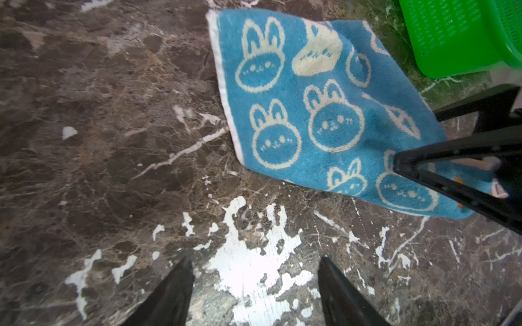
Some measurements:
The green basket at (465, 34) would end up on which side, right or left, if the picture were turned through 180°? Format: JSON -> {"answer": "left"}
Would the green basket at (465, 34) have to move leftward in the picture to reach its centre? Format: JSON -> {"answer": "yes"}
